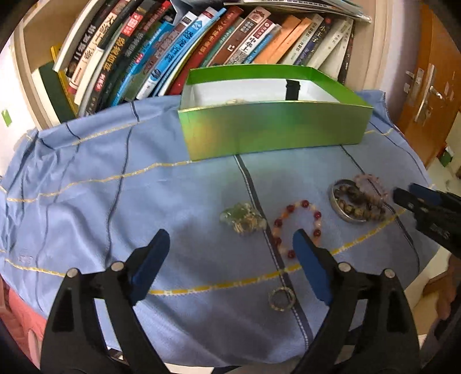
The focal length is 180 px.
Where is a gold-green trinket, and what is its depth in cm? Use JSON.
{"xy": [242, 219], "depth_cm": 15.9}
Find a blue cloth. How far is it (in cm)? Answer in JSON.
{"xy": [86, 187], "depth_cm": 20.4}
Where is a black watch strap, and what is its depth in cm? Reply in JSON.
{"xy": [292, 88], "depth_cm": 21.3}
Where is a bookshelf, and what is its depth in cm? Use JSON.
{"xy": [173, 43], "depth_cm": 25.3}
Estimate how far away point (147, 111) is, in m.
0.310
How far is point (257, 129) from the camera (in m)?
0.199
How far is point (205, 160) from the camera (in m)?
0.225
